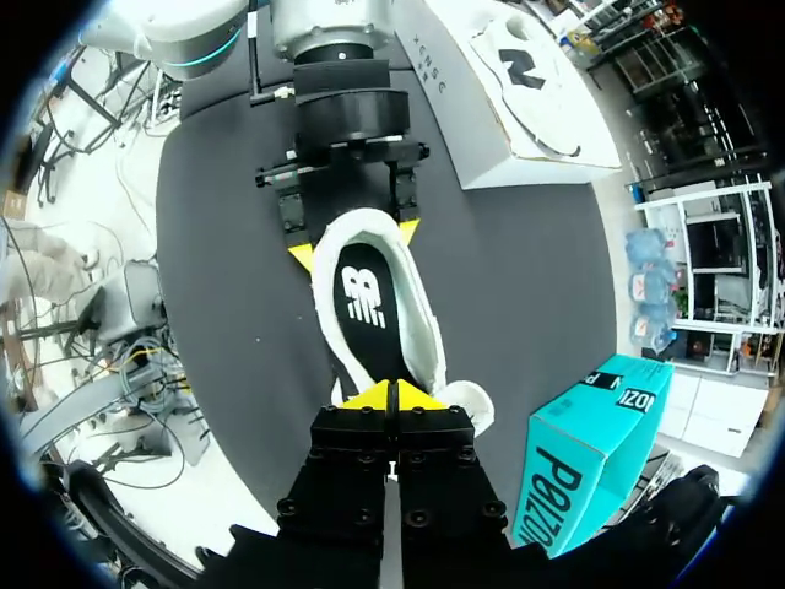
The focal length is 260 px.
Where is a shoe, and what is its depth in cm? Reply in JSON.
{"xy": [377, 322], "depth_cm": 23.5}
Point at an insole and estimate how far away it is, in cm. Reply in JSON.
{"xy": [363, 291], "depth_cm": 22.9}
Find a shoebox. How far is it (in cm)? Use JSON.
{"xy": [590, 442], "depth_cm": 21.3}
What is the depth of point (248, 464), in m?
0.24
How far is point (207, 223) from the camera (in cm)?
22.8
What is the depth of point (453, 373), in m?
0.30
